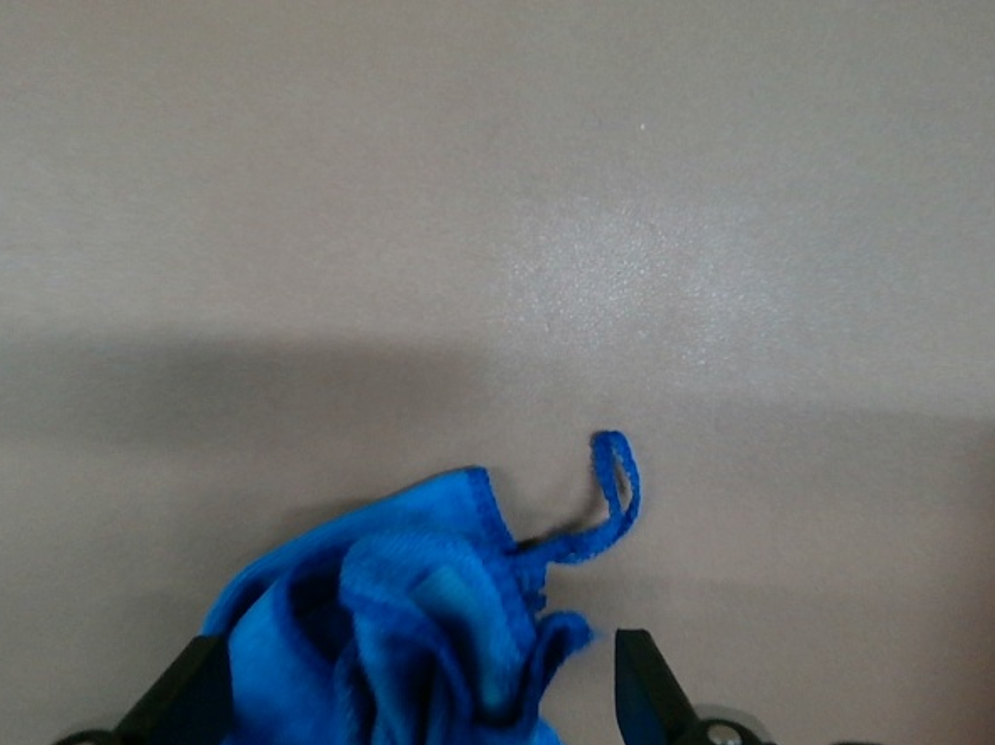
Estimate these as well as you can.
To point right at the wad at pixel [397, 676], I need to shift 0.5 cm left and 0.0 cm down.
